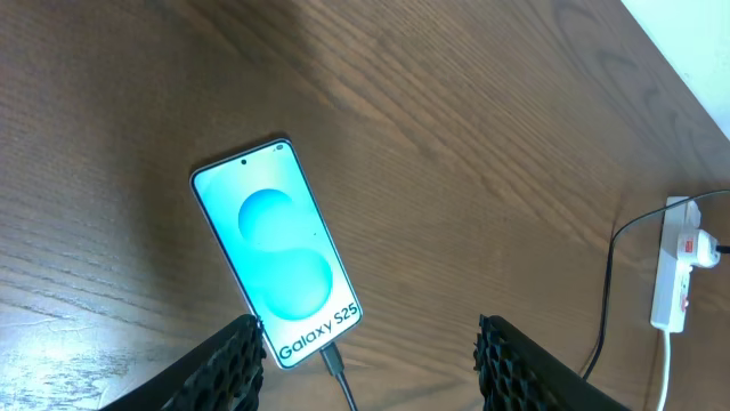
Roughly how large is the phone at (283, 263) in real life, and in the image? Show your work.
Actual size ≈ 14.4 cm
Opposite edges: (237, 154), (320, 349)
Apparent size = sqrt((320 - 237)^2 + (349 - 154)^2) = 212 px
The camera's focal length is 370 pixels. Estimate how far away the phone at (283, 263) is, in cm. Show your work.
Distance from the camera = focal length * actual size / apparent size = 370 * 14.4 / 212 = 25.1 cm
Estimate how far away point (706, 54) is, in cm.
57.0
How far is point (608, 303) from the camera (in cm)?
49.0
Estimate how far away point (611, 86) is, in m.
0.501
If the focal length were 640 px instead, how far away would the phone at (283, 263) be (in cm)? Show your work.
Distance from the camera = focal length * actual size / apparent size = 640 * 14.4 / 212 = 43.5 cm
